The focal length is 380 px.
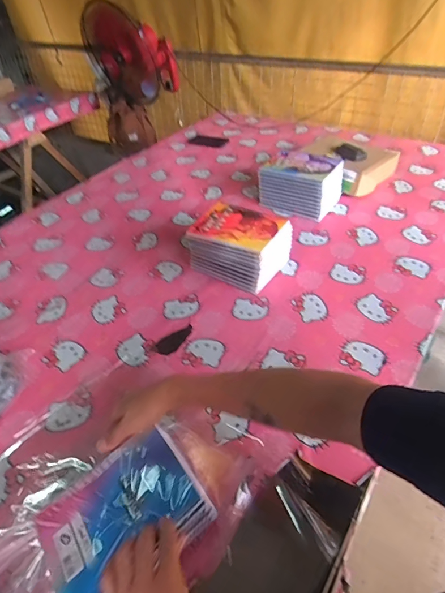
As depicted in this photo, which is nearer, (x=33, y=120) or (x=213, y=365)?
(x=213, y=365)

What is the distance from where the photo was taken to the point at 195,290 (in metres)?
0.922

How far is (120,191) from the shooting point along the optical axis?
4.456 ft

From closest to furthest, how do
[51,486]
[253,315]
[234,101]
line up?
[51,486], [253,315], [234,101]

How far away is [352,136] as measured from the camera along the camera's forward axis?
1.528 metres

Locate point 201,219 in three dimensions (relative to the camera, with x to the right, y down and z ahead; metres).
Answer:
(-0.050, -0.187, 0.932)

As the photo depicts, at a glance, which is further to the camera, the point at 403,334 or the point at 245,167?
the point at 245,167

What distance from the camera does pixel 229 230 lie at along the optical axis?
2.941 ft

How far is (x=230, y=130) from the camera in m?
1.704

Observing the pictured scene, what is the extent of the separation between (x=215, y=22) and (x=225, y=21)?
0.227ft

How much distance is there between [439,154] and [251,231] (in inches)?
43.12

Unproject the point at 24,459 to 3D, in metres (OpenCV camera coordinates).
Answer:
(-0.331, 0.272, 0.638)

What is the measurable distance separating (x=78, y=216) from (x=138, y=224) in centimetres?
23.4

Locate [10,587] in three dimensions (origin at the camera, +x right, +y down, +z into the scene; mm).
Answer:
(-282, 388, 508)

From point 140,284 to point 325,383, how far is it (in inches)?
25.41

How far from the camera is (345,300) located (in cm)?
87.0

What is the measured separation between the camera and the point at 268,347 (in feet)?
2.554

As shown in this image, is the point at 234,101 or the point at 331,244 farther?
the point at 234,101

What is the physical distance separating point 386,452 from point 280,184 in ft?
2.949

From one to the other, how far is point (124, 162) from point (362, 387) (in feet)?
4.490

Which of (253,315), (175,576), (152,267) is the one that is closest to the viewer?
(175,576)

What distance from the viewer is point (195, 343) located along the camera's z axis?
800 mm

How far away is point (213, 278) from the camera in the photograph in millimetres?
945
